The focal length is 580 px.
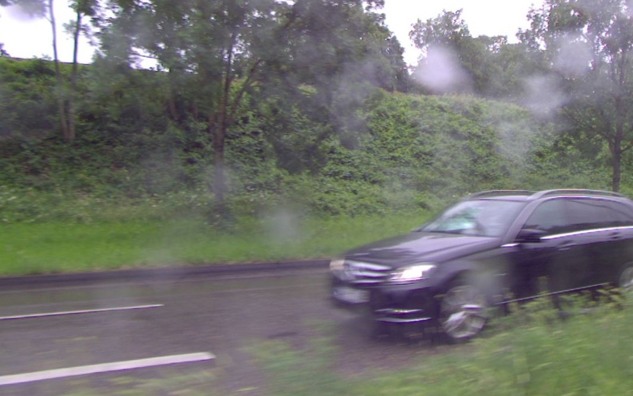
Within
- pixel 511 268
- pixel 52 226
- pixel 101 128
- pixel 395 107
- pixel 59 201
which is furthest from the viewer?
pixel 395 107

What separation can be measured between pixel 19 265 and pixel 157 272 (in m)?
2.26

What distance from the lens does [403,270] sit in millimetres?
6230

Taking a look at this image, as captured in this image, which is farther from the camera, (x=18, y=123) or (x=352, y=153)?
(x=352, y=153)

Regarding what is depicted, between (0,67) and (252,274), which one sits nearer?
(252,274)

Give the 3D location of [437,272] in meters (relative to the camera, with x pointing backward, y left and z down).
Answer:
(-5.95, -1.25, 0.74)

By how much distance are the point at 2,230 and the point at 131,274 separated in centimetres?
503

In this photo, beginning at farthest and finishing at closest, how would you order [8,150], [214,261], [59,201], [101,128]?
[101,128], [8,150], [59,201], [214,261]

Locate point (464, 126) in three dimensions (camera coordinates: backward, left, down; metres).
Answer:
(-28.91, -7.51, -3.46)

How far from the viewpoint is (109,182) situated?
63.6 feet

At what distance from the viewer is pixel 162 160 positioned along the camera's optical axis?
2169cm

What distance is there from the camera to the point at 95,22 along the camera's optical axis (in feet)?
42.1

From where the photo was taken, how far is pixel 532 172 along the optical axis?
26.9 m

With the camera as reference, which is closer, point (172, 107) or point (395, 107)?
point (172, 107)

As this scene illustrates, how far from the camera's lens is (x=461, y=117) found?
30.0m

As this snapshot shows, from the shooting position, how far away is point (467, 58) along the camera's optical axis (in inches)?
2169

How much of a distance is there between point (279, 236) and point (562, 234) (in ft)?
29.4

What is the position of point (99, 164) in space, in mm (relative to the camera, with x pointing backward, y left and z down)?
(-20460, 7371, -1111)

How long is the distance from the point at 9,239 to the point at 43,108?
11070 mm

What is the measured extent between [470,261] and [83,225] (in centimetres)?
1201

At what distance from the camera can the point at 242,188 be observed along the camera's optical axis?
20.9m

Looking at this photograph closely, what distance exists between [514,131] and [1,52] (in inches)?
922

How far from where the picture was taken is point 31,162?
764 inches
